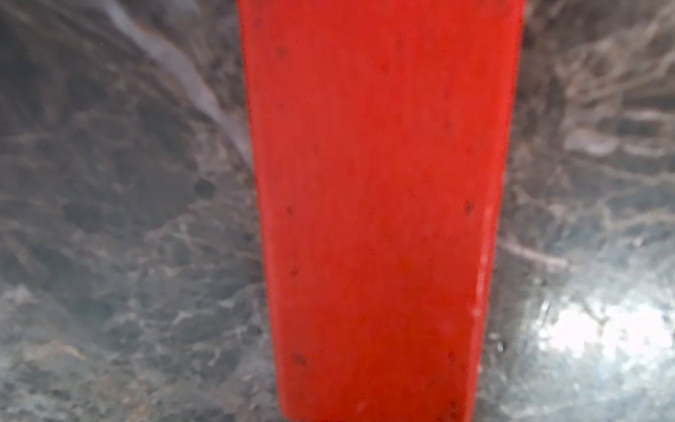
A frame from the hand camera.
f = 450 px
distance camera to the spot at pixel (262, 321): 81 mm
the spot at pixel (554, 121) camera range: 61 mm
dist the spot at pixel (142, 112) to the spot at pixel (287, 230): 30 mm
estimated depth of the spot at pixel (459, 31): 47 mm
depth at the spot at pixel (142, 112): 71 mm
